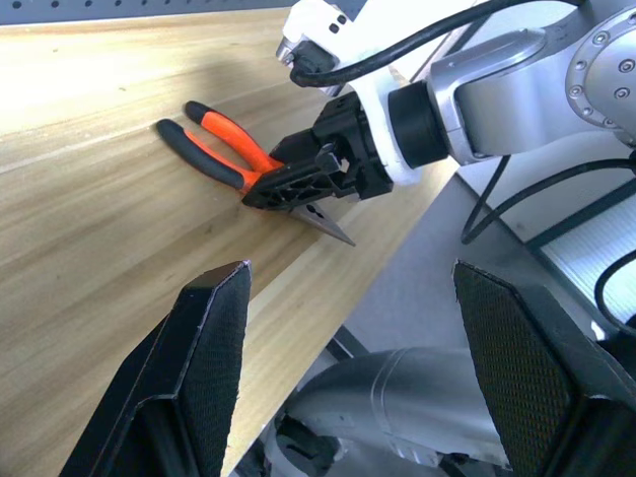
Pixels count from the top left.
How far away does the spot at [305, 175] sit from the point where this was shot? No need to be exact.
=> 25 cm
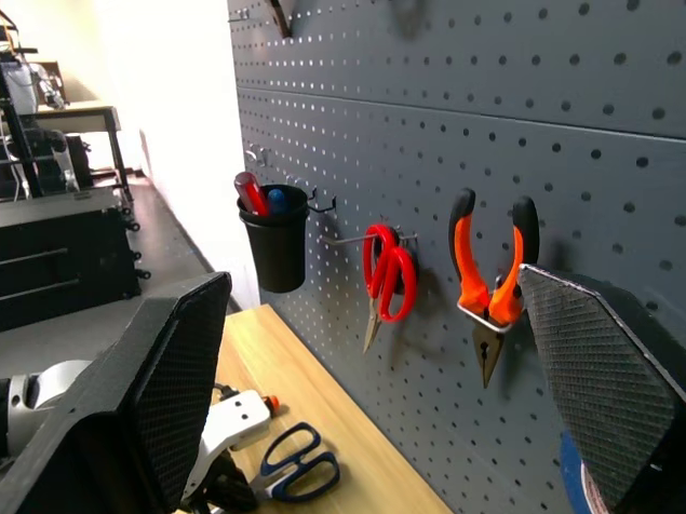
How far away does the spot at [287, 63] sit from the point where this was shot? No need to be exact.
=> 50 cm
